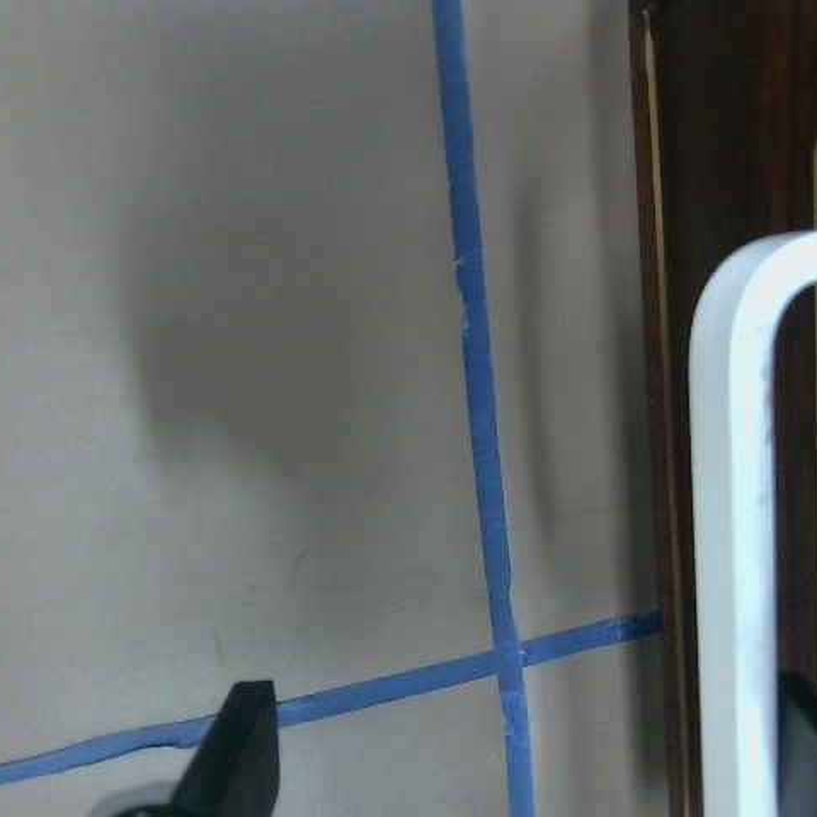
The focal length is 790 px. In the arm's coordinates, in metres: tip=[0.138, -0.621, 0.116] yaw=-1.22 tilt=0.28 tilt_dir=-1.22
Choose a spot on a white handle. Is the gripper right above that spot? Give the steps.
White handle: at (754, 285)
Going straight down, the gripper lands at: (393, 539)
Offset right in the picture ≈ 0.041 m
Offset up in the picture ≈ 0.081 m
Picture right, in the arm's axes = (cos(yaw), sin(yaw)) = (cos(-1.22), sin(-1.22)) = (0.344, -0.939)
Picture up, in the arm's axes = (-sin(yaw), cos(yaw)) = (0.939, 0.344)
Move = offset right · picture right + offset up · picture up = 0.041 · (0.344, -0.939) + 0.081 · (0.939, 0.344) = (0.090, -0.011) m
New position = tip + move = (0.138, -0.621) + (0.090, -0.011) = (0.228, -0.632) m
Length of the move = √(0.090² + (-0.011)²) = 0.091 m
Lined up (within 0.02 m)? 0.091 ≥ 0.02, so no
